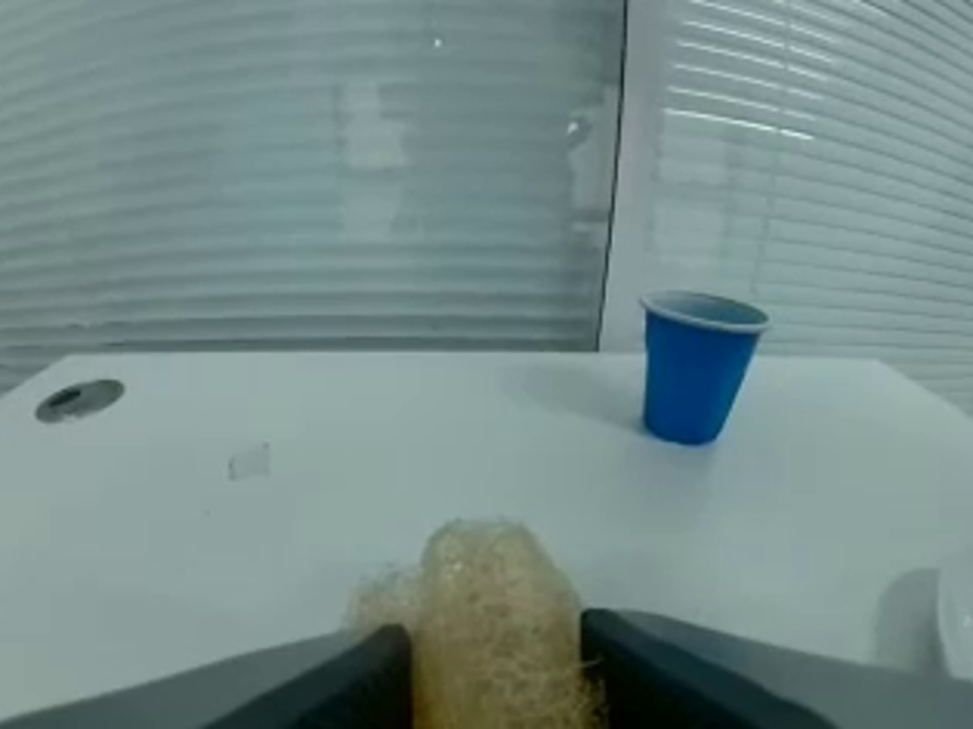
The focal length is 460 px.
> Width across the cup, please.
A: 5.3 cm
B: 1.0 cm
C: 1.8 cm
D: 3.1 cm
A
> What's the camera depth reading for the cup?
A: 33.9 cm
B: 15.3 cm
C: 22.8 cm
C
